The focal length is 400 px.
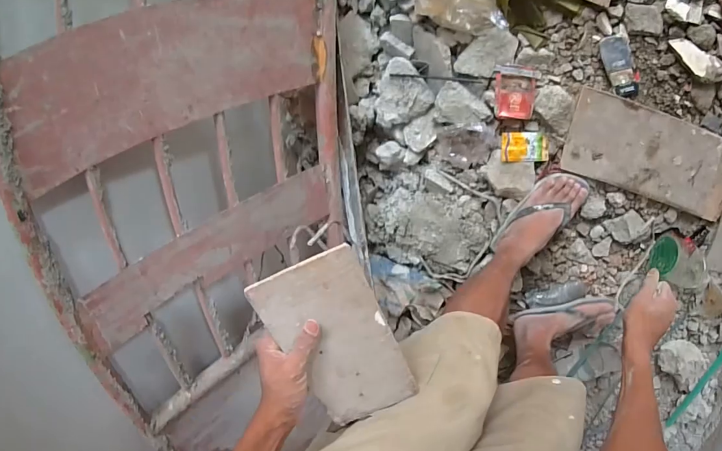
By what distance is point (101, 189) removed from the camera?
49.5 cm

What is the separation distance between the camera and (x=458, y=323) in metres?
0.55

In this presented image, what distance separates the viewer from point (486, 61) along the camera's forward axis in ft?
2.29

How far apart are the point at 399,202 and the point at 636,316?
61.0 cm

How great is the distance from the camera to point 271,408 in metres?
0.41

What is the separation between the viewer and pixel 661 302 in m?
0.43

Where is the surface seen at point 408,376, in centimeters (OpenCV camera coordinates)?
(5.7, 19.0, 48.0)

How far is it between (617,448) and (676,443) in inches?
35.62

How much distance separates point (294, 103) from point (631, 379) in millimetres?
838

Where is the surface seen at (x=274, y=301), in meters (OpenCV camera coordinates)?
(-0.093, 0.077, 0.409)

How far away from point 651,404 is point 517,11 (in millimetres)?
668

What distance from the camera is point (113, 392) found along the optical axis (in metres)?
0.57

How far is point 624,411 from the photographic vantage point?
35.4 cm

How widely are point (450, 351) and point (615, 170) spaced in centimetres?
49.8

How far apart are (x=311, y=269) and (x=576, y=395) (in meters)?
0.44

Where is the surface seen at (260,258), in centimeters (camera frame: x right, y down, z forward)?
(-20.5, 6.1, 79.6)

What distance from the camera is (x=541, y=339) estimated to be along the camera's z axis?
0.76 m

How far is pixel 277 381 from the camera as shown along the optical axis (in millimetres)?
410
